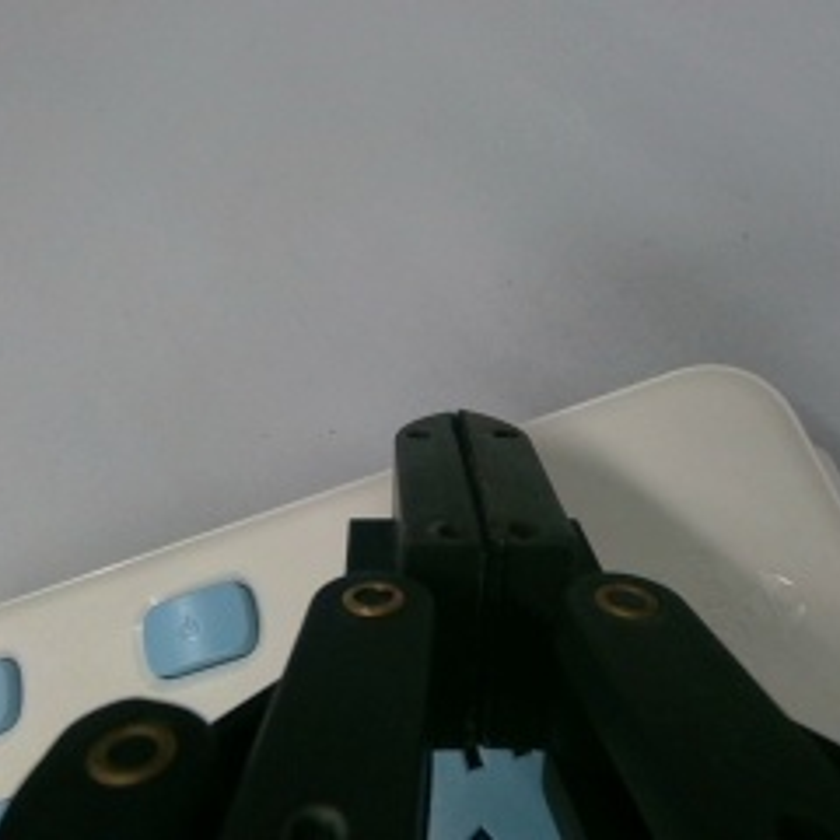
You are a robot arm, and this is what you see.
Horizontal centring check: should the power strip move left or right, with the camera held still?
left
If the blue switch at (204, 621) were picked up and set down at the power strip, which way would it have moved across the image: left or right?
right
Which way does the power strip have to go in the picture to reach the blue switch? Up or down?
down
